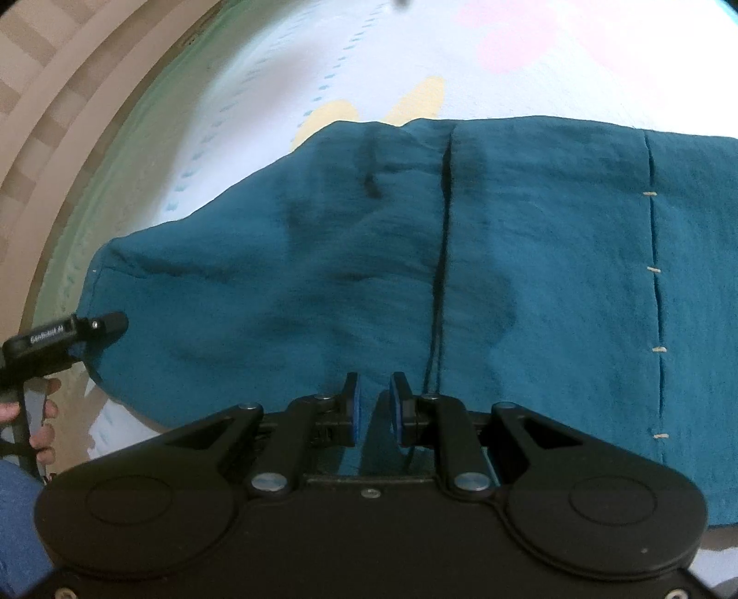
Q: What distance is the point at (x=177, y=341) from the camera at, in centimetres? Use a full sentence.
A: The distance between the lens and the point at (x=177, y=341) is 17.5 cm.
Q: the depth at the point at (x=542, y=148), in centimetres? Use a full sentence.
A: The distance from the camera to the point at (x=542, y=148) is 13.1 cm.
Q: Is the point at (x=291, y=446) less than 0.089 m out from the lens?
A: Yes.
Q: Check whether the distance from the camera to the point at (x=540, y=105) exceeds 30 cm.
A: No.
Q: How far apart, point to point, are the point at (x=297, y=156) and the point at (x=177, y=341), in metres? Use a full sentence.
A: The distance from the point at (x=297, y=156) to the point at (x=177, y=341) is 0.132 m.
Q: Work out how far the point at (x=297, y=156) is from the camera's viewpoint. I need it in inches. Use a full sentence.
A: The camera is separated from the point at (x=297, y=156) by 7.6 in.
